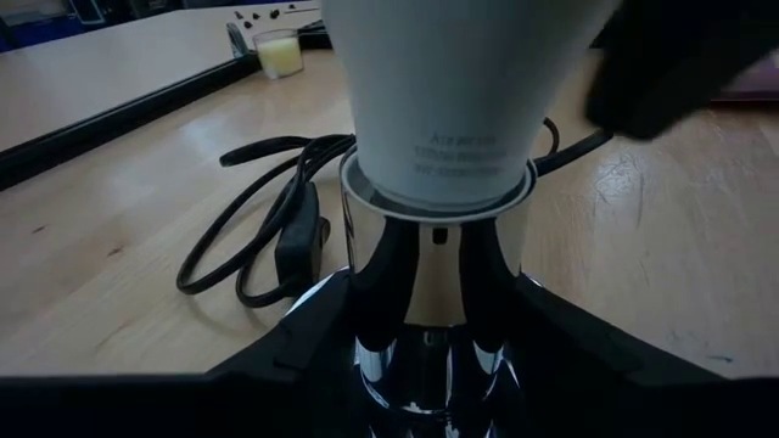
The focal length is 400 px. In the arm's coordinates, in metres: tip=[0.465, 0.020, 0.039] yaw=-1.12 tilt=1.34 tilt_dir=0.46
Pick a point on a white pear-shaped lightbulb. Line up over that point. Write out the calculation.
White pear-shaped lightbulb: at (458, 65)
Going straight down, the gripper lands at: (430, 375)
Error right in the image ≈ 0.004 m
Error up in the image ≈ -0.024 m (as if seen from straight overhead; perspective puts the point's pixel above the landing spot)
Image right, in the arm's axes = (cos(yaw), sin(yaw)) = (cos(-1.12), sin(-1.12)) = (0.436, -0.900)
Image up, in the arm's axes = (-sin(yaw), cos(yaw)) = (0.900, 0.436)
Move = error right × image right + error up × image up = 0.004 × (0.436, -0.900) + (-0.024) × (0.900, 0.436) = (-0.020, -0.014) m
Target = tip + move = (0.465, 0.020) + (-0.020, -0.014) = (0.445, 0.006) m
Distance to move = √((-0.020)² + (-0.014)²) = 0.024 m
Lined up before the move (within 0.02 m)? 0.024 ≥ 0.02, so no
